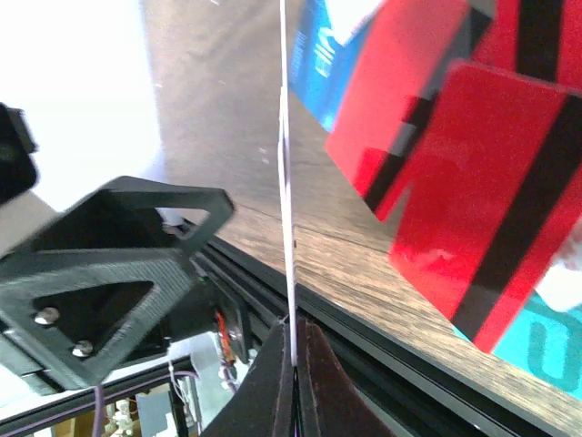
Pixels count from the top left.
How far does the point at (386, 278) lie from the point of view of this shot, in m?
0.163 m.

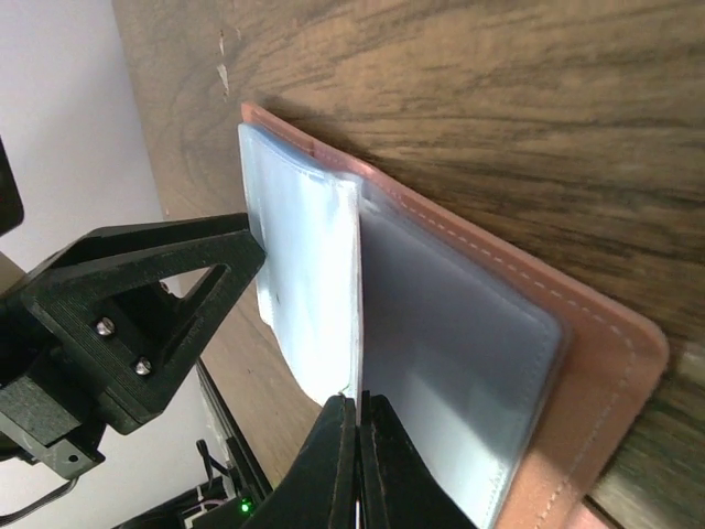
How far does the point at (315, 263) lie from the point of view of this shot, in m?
0.138 m.

